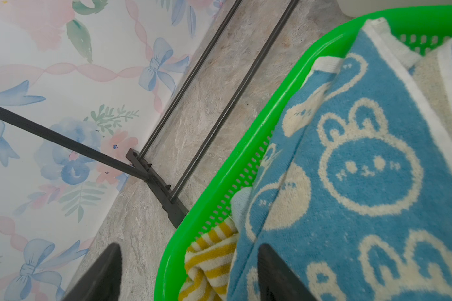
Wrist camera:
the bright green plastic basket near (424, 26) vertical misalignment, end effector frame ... 8 cm up
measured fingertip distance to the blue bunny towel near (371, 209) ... 11 cm
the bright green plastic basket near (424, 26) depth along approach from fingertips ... 14 cm
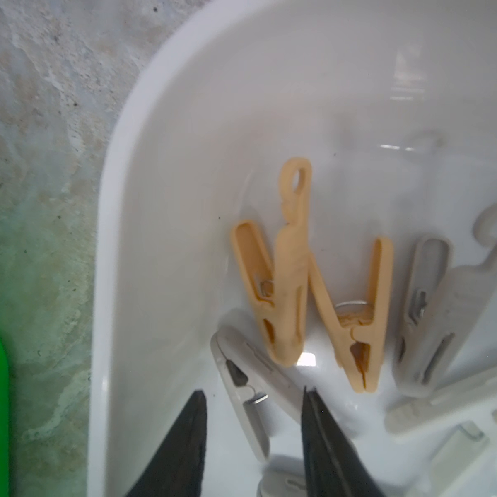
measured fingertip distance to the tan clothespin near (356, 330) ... 4 cm
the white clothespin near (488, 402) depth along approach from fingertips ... 1 cm
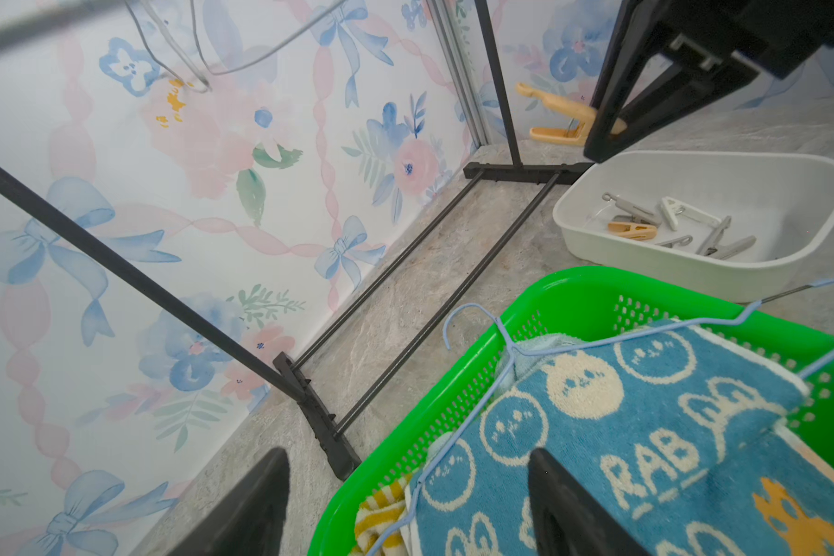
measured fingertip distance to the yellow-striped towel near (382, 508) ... 21 cm
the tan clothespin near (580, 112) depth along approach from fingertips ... 16 cm
